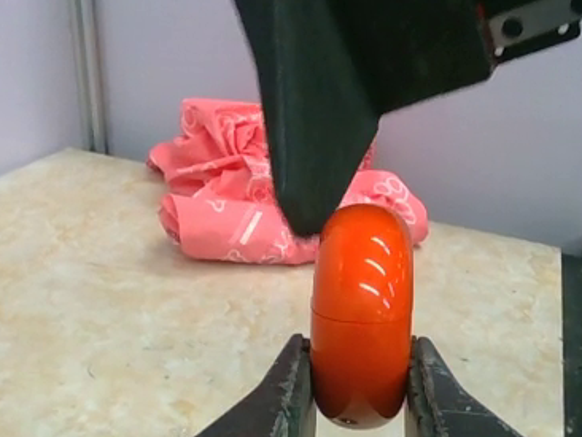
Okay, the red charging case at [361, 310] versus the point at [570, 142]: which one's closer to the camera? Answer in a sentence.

The red charging case at [361, 310] is nearer.

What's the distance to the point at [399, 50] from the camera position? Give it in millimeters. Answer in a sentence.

It's 188 millimeters away.

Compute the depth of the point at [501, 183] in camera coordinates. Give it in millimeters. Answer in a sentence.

I'd say 796 millimeters.

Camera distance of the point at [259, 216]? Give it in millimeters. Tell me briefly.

Maybe 647 millimeters.

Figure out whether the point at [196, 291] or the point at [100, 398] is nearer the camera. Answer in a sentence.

I'd say the point at [100, 398].

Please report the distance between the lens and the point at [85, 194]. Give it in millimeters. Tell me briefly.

About 804 millimeters from the camera.

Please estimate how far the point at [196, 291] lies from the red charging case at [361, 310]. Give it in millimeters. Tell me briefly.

Estimated: 508 millimeters.

